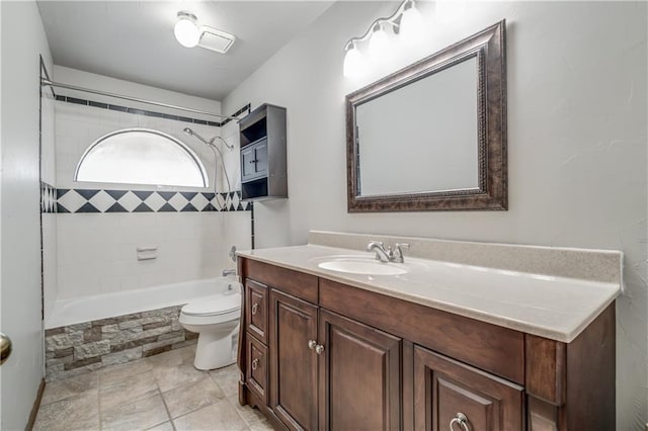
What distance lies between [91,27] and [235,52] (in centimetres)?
96

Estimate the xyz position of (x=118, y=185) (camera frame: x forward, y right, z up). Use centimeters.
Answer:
(289, -197, 29)

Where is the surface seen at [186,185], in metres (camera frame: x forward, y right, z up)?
(3.33, -1.52, 0.33)

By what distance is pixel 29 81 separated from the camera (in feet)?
5.57

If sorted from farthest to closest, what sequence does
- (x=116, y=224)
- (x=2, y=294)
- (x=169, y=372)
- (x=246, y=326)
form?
(x=116, y=224), (x=169, y=372), (x=246, y=326), (x=2, y=294)

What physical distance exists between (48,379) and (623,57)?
11.2 feet

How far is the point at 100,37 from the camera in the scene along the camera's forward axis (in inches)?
86.1

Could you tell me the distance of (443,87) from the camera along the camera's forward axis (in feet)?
4.29

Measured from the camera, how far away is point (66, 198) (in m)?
2.64

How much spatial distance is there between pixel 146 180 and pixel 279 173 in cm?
170

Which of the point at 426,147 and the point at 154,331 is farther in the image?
the point at 154,331

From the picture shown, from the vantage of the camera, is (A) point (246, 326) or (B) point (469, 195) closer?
(B) point (469, 195)

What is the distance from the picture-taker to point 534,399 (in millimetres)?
616

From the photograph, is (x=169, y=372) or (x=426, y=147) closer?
(x=426, y=147)

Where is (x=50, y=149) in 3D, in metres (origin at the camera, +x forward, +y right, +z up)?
(2.39, -2.18, 0.53)

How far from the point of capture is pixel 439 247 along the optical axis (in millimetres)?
1309

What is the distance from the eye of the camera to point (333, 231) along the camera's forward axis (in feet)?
6.29

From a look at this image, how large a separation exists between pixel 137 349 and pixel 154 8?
8.08 feet

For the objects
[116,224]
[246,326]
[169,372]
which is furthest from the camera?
[116,224]

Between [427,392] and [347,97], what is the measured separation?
1.51m

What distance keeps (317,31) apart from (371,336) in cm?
194

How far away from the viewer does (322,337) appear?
1.17 meters

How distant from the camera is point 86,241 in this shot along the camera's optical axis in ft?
8.89
